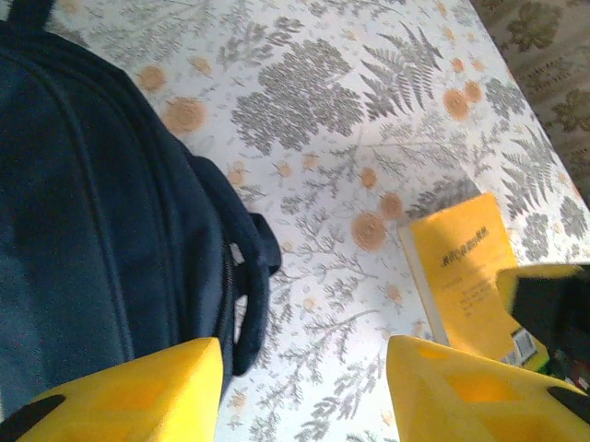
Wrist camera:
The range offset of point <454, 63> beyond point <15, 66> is 28.0cm.
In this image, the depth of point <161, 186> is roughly 19.9cm.
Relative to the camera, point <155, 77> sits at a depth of 29.9cm.
